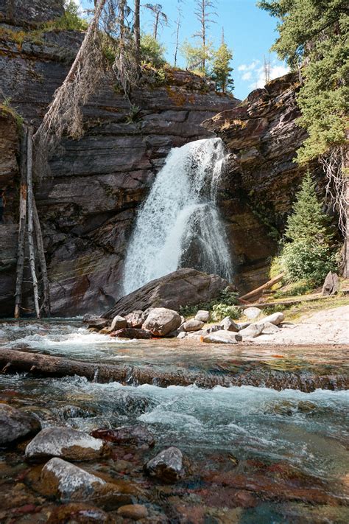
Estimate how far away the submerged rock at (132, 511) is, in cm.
221.9
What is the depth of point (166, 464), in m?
2.707
